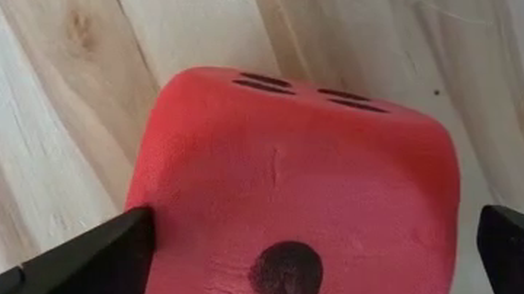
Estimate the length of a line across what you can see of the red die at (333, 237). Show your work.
Physical size ≈ 6.9 cm
Edge pixels: (158, 231), (454, 242)
Apparent size = √((454 − 158)² + (242 − 231)²) = 296 px
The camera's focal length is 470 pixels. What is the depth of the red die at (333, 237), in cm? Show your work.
Distance from the camera = focal length × physical size ÷ apparent size = 470 × 6.9 ÷ 296 = 11.0 cm
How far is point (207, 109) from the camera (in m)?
0.108
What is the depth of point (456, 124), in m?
0.187
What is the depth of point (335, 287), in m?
0.110
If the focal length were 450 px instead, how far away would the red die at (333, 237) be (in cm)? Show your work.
Distance from the camera = focal length × physical size ÷ apparent size = 450 × 6.9 ÷ 296 = 10.5 cm
